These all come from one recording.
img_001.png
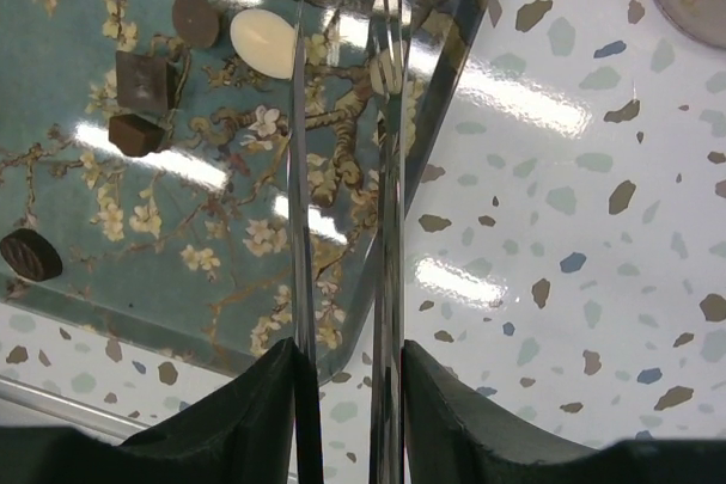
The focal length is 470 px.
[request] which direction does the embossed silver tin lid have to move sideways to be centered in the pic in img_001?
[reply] left
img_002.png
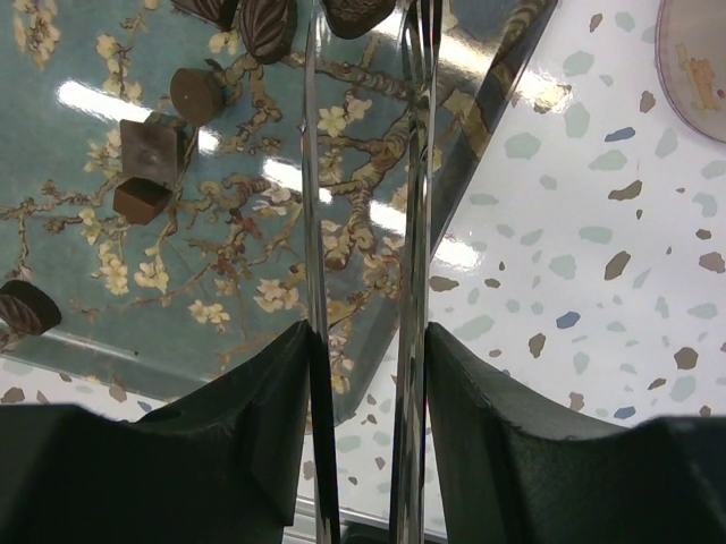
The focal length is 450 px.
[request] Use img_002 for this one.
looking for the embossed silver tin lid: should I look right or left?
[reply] right
